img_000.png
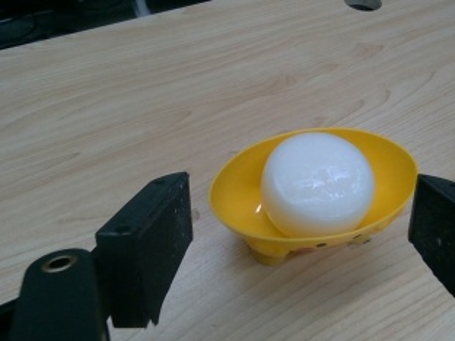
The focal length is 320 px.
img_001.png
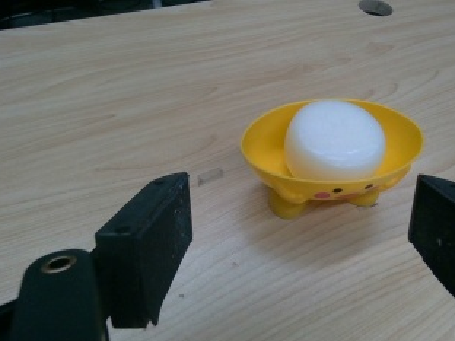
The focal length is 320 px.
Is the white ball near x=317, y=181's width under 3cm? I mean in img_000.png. Nope.
